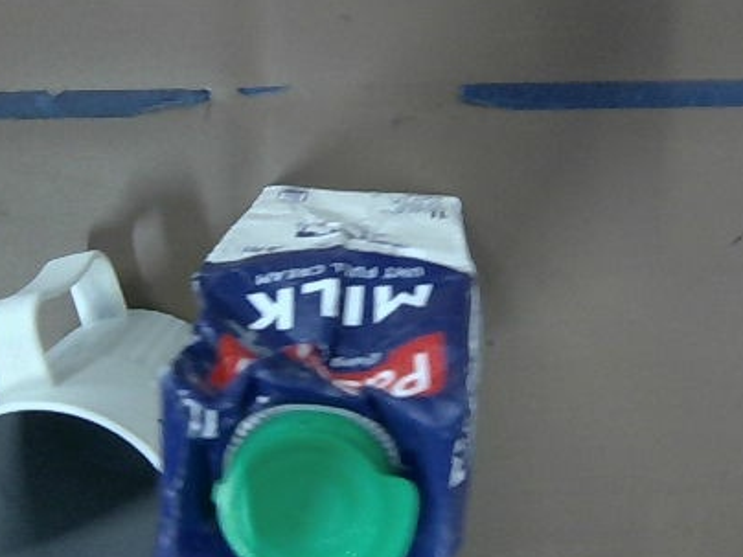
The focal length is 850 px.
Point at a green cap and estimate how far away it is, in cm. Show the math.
Pixel: (317, 510)
Endpoints: (214, 495), (418, 495)
Size in pixels = 418 - 214 = 204 px
True size: about 4.1 cm
Distance from the camera = focal length * true size / size in pixels = 850 * 4.1 / 204 = 17.1 cm
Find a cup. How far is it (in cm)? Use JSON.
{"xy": [35, 493], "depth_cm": 30.4}
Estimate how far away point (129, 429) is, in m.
0.240
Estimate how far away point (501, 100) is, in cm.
31.3
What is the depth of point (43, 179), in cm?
31.6
